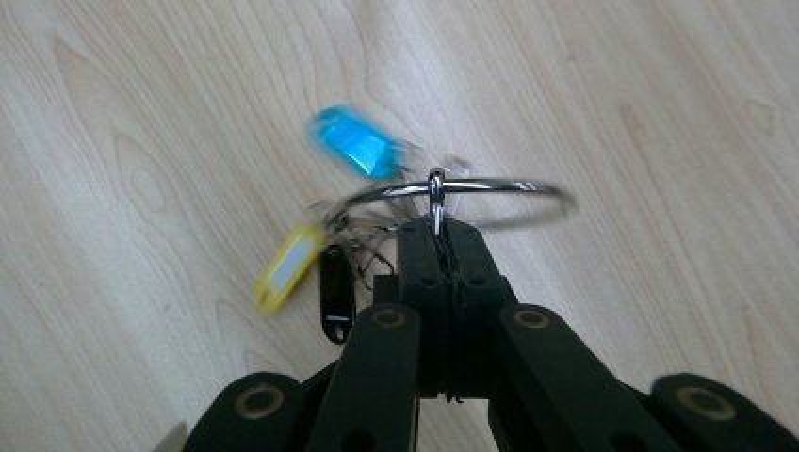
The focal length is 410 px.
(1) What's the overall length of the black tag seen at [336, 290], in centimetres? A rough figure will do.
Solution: 5 centimetres
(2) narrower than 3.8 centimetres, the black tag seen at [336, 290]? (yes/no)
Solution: Yes
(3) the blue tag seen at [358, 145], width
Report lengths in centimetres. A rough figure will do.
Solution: 2 centimetres
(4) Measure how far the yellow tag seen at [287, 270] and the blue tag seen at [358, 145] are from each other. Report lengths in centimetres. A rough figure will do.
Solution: 7 centimetres
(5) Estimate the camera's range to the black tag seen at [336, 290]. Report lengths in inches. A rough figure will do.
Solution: 8 inches
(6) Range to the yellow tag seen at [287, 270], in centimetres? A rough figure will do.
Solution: 20 centimetres
